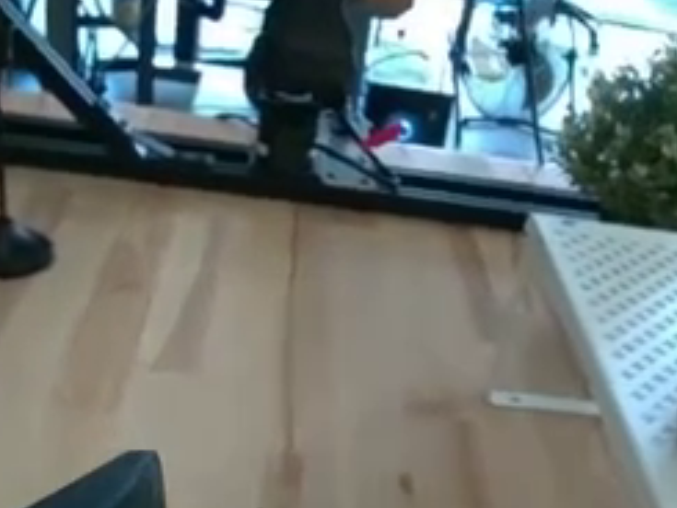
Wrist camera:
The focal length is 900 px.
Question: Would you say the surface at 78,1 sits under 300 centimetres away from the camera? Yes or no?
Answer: Yes.

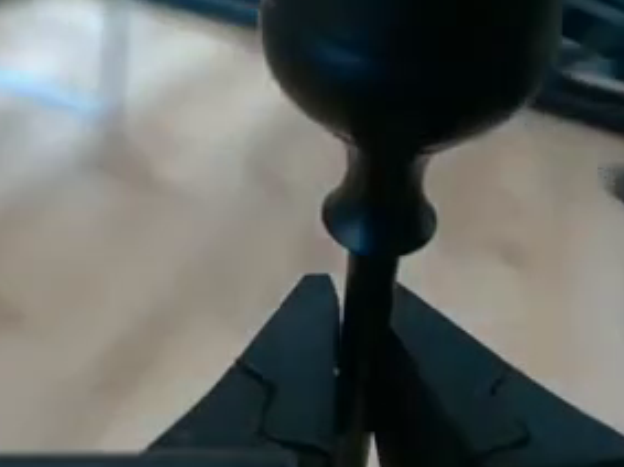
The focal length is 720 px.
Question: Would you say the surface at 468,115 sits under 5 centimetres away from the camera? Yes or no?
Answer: No.

